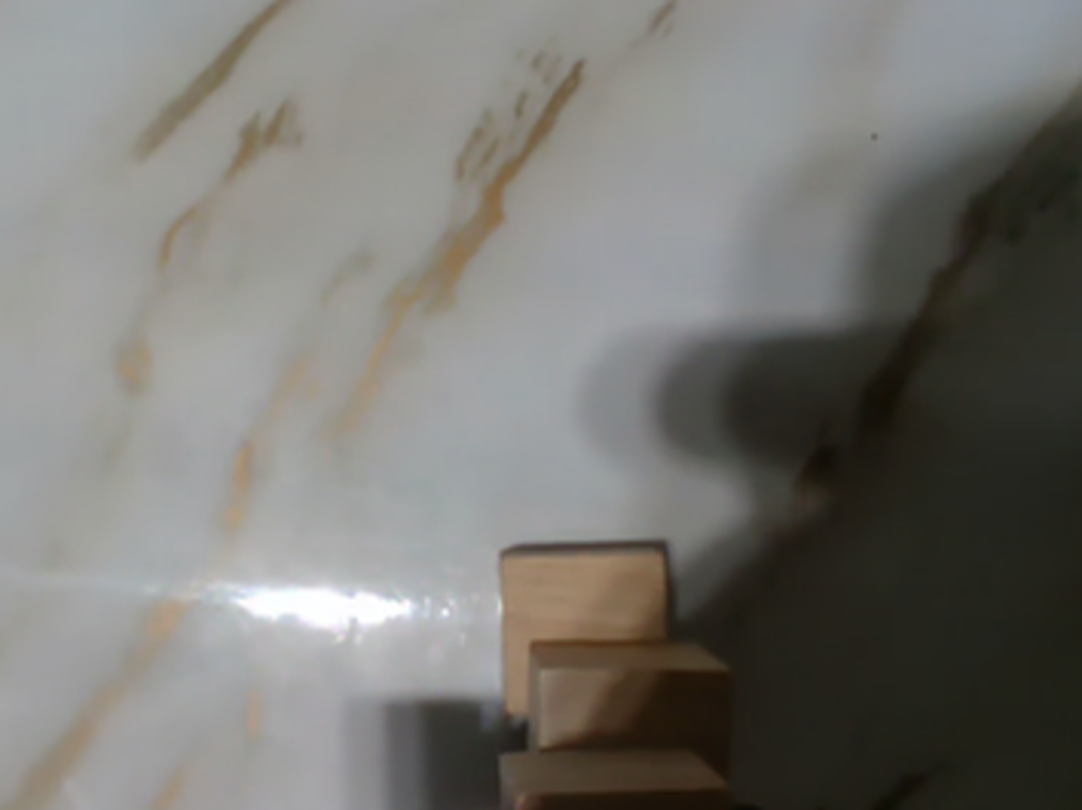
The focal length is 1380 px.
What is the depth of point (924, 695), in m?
0.276
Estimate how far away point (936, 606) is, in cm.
27.6
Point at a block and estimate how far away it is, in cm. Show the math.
Pixel: (585, 594)
Endpoints: (502, 631), (664, 631)
Size in the image = 664 − 502 = 162 px
Actual size ≈ 2.9 cm
Depth = focal length × actual size ÷ size in the image = 1380 × 2.9 ÷ 162 = 24.7 cm
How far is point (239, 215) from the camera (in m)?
0.287
